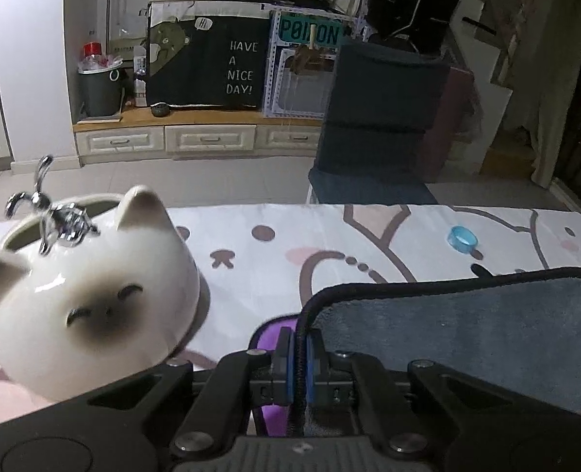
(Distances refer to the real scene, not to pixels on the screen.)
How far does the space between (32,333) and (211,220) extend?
238 mm

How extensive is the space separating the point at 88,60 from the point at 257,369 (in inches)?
79.74

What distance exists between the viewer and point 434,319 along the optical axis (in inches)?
7.53

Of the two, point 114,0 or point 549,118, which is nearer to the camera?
point 114,0

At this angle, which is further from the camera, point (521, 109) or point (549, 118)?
point (521, 109)

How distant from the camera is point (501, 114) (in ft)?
6.807

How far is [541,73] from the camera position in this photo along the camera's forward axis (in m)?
2.185

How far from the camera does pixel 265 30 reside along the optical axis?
1.605m

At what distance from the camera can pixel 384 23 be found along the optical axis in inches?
60.95

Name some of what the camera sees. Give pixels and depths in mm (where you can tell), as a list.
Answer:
- cat-shaped bowl (89, 291): 186 mm
- towel (463, 335)

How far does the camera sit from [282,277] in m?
0.338

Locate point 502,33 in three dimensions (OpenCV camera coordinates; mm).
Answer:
(1272, -1256, 1681)

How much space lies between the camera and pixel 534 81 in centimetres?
223.8

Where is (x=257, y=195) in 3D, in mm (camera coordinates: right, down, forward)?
(-160, -197, 1753)

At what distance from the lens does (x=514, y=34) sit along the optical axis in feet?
5.547

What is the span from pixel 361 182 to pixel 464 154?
1.540m

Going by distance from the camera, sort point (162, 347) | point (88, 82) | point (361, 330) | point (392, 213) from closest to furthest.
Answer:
point (361, 330)
point (162, 347)
point (392, 213)
point (88, 82)

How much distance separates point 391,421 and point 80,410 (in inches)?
2.63
